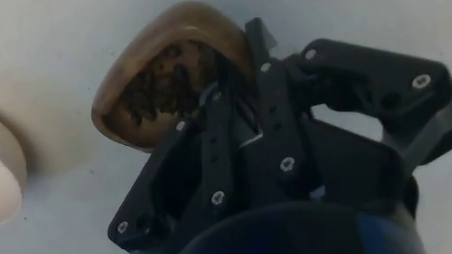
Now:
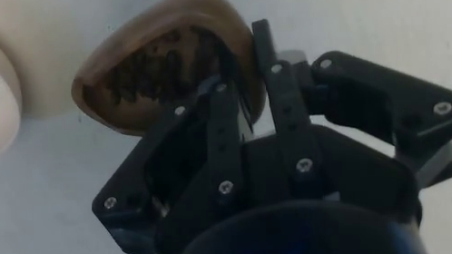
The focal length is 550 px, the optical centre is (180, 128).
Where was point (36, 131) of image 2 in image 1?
[58, 185]
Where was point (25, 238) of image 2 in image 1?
out of view
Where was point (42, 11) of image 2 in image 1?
[27, 84]
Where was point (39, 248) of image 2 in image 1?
out of view
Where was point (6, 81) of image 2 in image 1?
out of view
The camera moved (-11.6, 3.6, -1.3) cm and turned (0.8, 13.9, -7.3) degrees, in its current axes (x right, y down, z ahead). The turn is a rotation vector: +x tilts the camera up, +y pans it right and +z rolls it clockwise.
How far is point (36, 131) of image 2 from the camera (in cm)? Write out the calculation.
In image 1: (58, 185)
Lens distortion: small
With the camera's turn undone = (58, 185) rotated by (-0.8, -13.9, 7.3) degrees = (-101, 172)
Parallax in x = -101 - 36 = -137 px
Pixels from centre = -101 - 180 = -281 px
Depth = (focal length * move right - pixels from centre * move ahead) / parallax = (550 * (-11.6) - (-281) * (-1.3)) / (-137) = (-6380 - 365.3) / (-137) = -6745.3 / (-137) = 49.2 cm
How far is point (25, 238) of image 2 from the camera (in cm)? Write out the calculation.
In image 1: out of view, so can't triangulate
Estimated depth: about 59.9 cm
